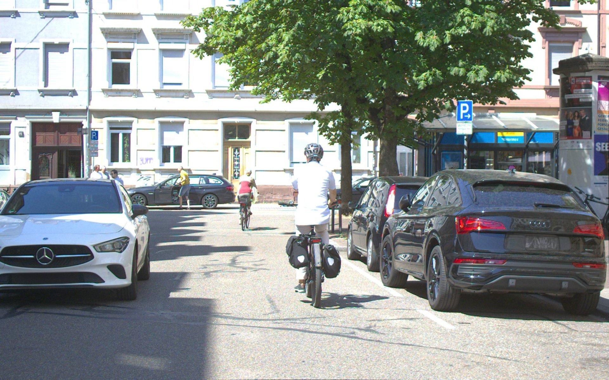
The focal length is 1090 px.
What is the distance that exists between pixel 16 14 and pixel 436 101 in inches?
1232

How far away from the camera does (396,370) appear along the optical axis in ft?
27.5

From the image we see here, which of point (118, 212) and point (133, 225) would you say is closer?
point (133, 225)

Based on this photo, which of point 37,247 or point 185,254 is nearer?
point 37,247

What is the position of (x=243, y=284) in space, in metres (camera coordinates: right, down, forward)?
(-0.81, 1.34, 14.89)

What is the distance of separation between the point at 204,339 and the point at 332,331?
4.16ft

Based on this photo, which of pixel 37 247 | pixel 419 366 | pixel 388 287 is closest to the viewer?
pixel 419 366

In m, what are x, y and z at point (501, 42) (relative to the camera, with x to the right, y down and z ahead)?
(4.01, -2.88, 21.92)

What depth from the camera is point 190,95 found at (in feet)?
165

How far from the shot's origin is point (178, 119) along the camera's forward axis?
50.3 metres

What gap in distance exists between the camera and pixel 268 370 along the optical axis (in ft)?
26.9

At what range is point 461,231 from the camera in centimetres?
1202

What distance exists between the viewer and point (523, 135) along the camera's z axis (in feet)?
105

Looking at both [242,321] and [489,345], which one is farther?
[242,321]

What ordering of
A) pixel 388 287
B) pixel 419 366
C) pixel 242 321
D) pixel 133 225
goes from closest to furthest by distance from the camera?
pixel 419 366, pixel 242 321, pixel 133 225, pixel 388 287

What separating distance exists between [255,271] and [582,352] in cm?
830

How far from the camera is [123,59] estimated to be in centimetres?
5023

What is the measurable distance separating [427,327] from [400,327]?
283mm

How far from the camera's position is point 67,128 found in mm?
50143

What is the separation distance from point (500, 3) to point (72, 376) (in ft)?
56.7

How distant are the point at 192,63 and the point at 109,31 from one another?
406 cm

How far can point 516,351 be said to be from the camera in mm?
9508

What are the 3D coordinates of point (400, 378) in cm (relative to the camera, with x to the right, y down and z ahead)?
(72, 140, 799)
